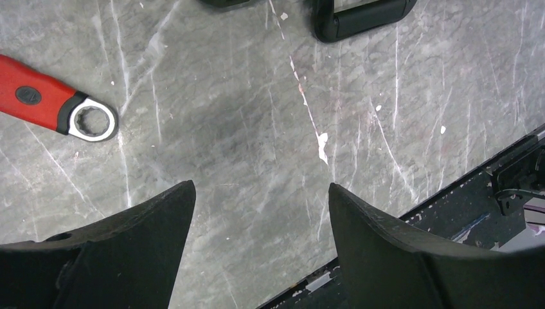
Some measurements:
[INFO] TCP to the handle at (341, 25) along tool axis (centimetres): 18.5
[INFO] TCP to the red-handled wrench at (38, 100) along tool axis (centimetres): 6.8
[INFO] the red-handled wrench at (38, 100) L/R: left
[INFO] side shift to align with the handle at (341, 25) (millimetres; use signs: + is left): -71
